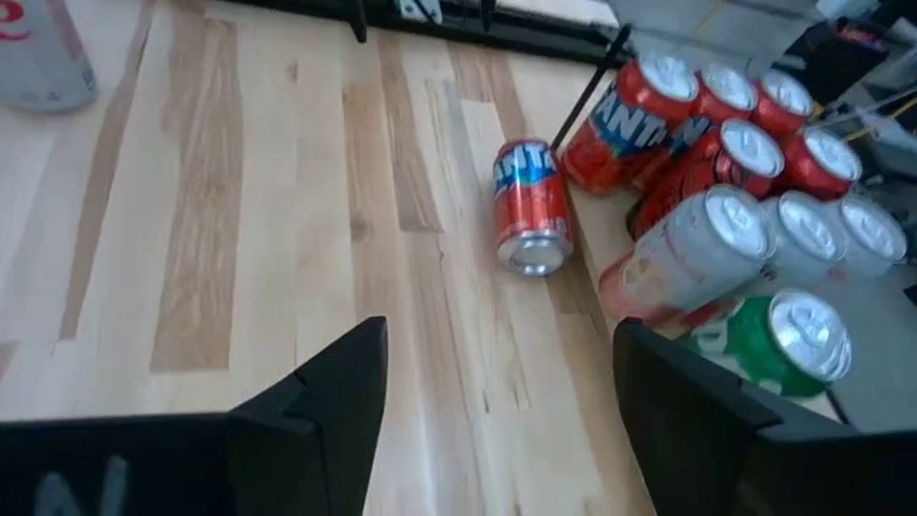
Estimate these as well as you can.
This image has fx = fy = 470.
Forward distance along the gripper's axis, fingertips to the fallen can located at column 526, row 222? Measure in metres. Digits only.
0.276
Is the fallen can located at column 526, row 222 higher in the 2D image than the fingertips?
yes
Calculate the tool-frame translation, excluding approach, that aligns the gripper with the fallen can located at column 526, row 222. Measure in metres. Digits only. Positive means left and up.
[-0.041, -0.050]
